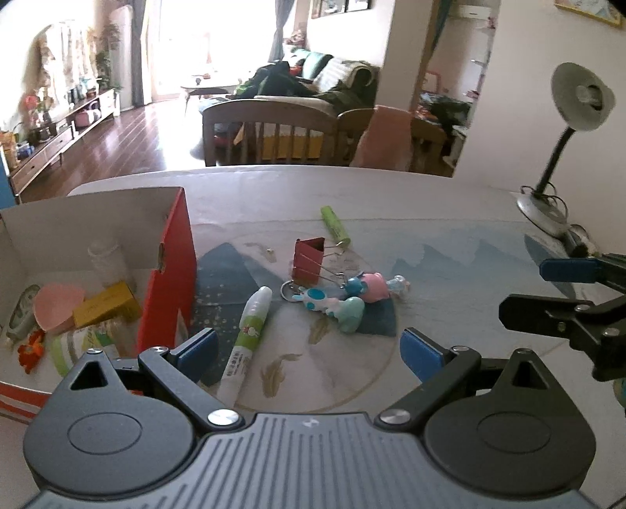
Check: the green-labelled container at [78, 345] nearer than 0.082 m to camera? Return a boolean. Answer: False
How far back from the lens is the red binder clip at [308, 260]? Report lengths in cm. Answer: 32.4 cm, roughly.
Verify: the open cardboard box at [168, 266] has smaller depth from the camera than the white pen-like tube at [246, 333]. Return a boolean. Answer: True
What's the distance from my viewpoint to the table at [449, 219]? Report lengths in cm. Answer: Roughly 49.9 cm.
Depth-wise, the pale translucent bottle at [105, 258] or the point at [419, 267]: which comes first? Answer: The pale translucent bottle at [105, 258] is the nearer one.
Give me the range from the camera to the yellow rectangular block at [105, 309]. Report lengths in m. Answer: The camera is 0.235 m from the yellow rectangular block at [105, 309].
